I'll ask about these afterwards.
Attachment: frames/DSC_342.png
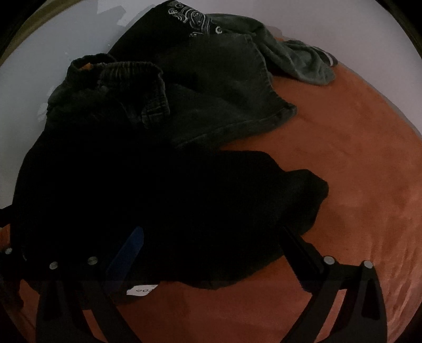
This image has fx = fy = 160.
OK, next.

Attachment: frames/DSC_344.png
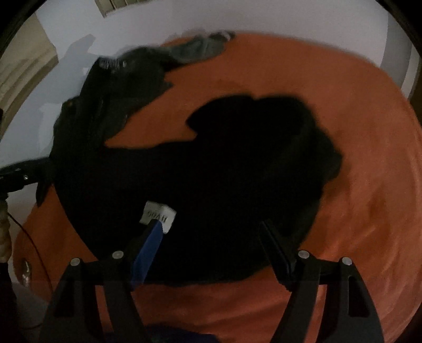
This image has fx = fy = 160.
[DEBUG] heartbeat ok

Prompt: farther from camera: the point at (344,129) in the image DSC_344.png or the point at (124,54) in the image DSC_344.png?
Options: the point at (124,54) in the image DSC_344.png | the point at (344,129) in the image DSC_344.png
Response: the point at (124,54) in the image DSC_344.png

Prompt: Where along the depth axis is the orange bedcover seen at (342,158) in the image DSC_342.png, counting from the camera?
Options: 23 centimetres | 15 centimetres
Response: 23 centimetres

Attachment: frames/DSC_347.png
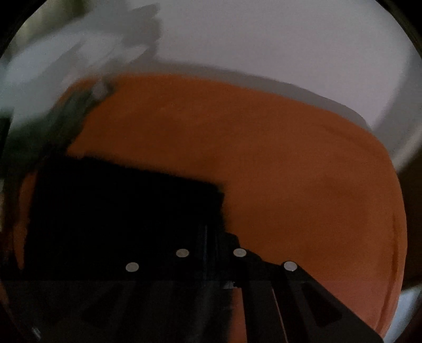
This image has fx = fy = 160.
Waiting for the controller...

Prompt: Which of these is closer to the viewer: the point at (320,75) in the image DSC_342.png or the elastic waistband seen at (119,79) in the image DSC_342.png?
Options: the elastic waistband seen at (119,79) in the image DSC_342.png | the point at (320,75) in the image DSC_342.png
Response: the elastic waistband seen at (119,79) in the image DSC_342.png

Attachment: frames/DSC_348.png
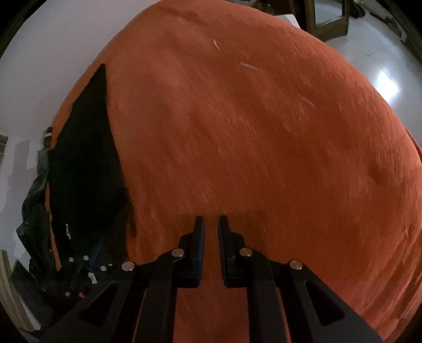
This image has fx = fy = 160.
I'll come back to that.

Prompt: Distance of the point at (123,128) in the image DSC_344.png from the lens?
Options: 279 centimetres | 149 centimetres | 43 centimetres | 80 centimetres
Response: 43 centimetres

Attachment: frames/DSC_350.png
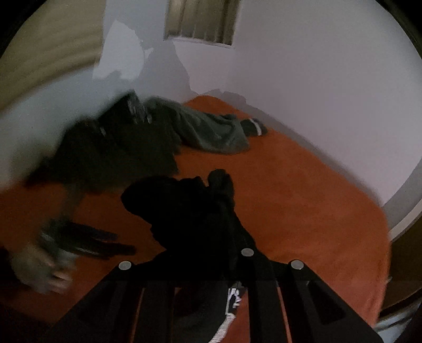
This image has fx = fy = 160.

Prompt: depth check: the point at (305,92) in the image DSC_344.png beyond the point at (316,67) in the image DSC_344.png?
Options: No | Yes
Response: No

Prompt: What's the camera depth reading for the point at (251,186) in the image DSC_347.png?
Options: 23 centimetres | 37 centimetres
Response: 23 centimetres

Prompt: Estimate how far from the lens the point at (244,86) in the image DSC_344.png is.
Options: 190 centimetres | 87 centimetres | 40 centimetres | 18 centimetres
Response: 40 centimetres

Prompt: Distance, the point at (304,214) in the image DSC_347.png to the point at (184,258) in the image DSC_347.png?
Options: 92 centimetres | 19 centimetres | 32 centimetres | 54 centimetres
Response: 19 centimetres

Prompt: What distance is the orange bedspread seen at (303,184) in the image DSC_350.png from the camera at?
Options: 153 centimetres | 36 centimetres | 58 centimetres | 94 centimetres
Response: 58 centimetres

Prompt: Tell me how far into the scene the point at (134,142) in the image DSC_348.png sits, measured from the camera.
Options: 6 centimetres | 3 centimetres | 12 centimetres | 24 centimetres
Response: 24 centimetres

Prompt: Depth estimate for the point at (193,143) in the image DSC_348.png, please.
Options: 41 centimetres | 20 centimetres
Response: 20 centimetres

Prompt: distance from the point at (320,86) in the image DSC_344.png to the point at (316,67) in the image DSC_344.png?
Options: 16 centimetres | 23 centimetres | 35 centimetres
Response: 16 centimetres

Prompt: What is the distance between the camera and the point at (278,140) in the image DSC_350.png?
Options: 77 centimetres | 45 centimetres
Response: 77 centimetres

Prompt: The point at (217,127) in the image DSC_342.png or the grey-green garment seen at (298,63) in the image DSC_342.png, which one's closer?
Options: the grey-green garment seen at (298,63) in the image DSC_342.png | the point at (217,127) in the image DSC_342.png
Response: the point at (217,127) in the image DSC_342.png

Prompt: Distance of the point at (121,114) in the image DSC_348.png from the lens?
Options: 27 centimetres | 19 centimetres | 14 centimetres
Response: 27 centimetres

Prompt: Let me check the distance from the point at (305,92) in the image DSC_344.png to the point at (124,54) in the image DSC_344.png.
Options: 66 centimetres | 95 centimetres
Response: 66 centimetres

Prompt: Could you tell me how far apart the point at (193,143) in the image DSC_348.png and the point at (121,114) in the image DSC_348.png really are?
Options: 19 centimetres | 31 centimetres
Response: 19 centimetres

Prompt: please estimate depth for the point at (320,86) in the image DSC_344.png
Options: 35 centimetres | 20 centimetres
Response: 35 centimetres

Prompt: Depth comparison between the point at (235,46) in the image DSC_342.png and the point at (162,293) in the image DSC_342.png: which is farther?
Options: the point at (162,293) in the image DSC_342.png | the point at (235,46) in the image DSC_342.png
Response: the point at (235,46) in the image DSC_342.png

